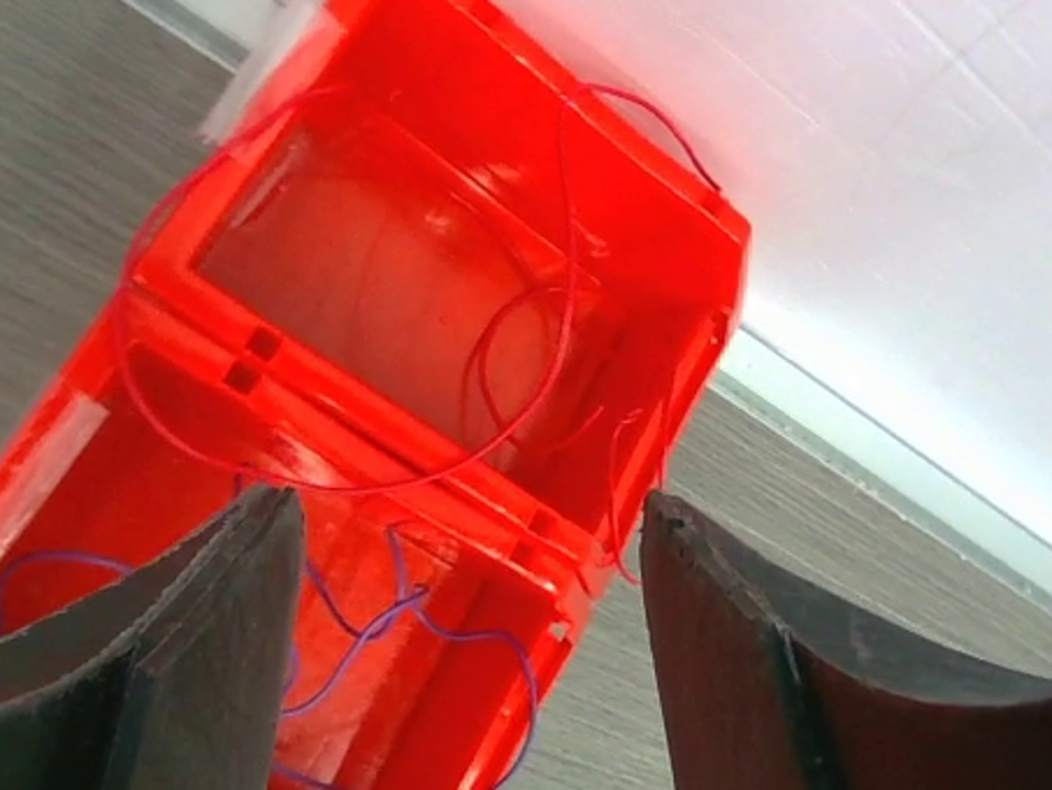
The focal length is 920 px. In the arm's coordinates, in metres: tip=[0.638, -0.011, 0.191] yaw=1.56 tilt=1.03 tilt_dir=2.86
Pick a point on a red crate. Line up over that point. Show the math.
Red crate: at (382, 231)
Going straight down, the gripper lands at: (322, 506)
Offset right in the image ~ 0.037 m
Offset up in the image ~ 0.093 m
Image right, in the arm's axes = (cos(yaw), sin(yaw)) = (cos(1.56), sin(1.56)) = (0.011, 1.000)
Image up, in the arm's axes = (-sin(yaw), cos(yaw)) = (-1.000, 0.011)
Move = offset right * image right + offset up * image up = 0.037 * (0.011, 1.000) + 0.093 * (-1.000, 0.011) = (-0.093, 0.038) m
New position = tip + move = (0.638, -0.011) + (-0.093, 0.038) = (0.545, 0.027) m
Distance to move = sqrt((-0.093)**2 + 0.038**2) = 0.100 m
Lined up to begin with (within 0.02 m)? 0.100 >= 0.02, so no
